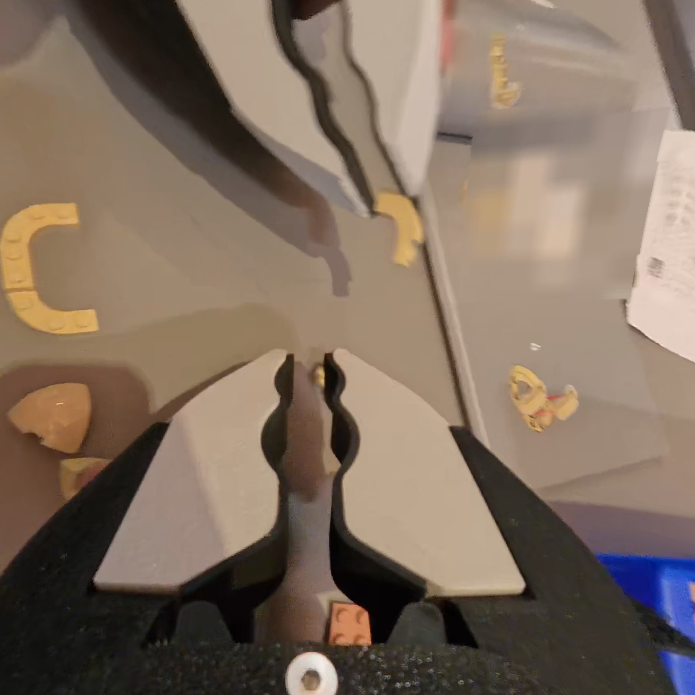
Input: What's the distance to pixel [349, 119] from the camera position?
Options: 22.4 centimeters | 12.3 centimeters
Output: 22.4 centimeters
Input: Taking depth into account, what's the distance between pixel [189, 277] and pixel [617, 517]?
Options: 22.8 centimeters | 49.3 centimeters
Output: 22.8 centimeters
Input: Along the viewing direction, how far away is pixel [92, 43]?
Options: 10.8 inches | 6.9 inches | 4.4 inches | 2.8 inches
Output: 6.9 inches
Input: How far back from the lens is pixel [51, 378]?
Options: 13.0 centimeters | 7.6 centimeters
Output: 13.0 centimeters
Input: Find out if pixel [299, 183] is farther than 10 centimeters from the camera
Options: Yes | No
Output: Yes
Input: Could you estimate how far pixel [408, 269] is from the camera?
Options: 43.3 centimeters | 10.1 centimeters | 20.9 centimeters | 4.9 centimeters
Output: 20.9 centimeters
